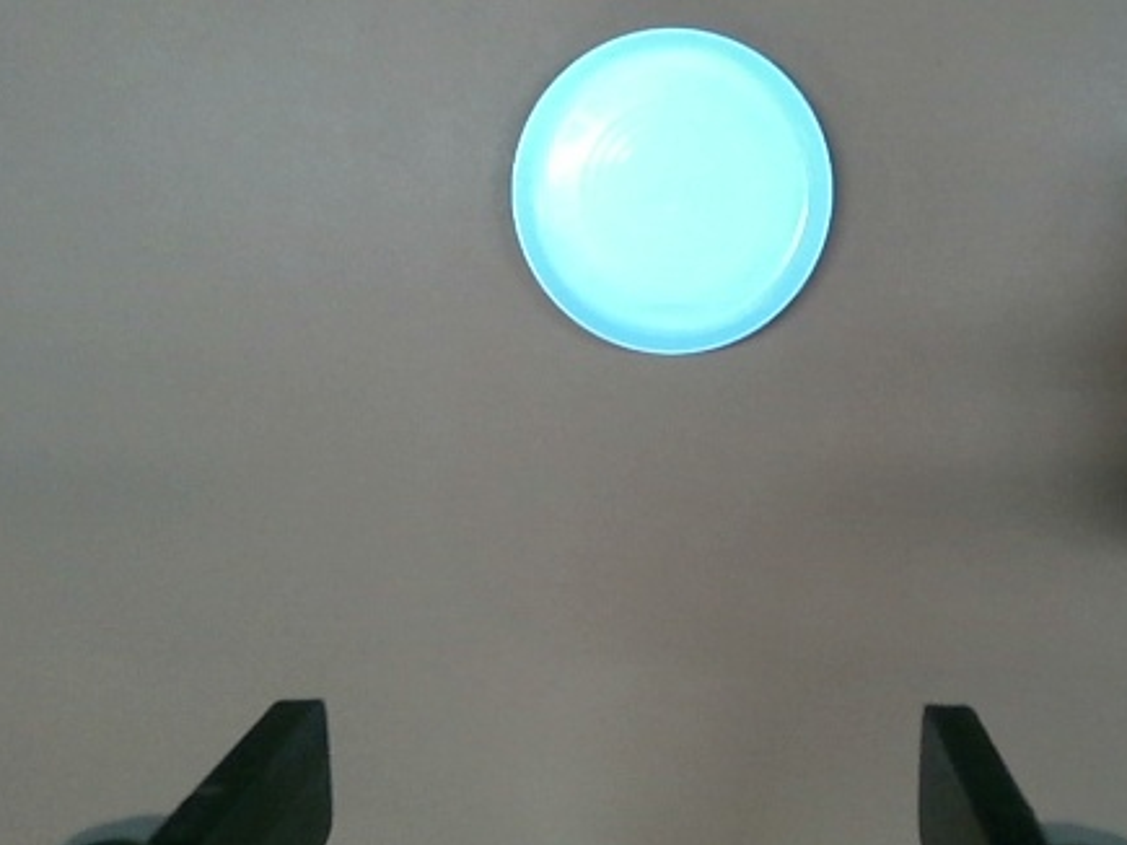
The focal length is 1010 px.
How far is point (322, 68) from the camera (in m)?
0.60
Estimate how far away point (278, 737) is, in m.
0.14
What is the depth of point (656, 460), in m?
0.63
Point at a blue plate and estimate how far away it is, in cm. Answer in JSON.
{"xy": [672, 190], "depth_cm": 59.2}
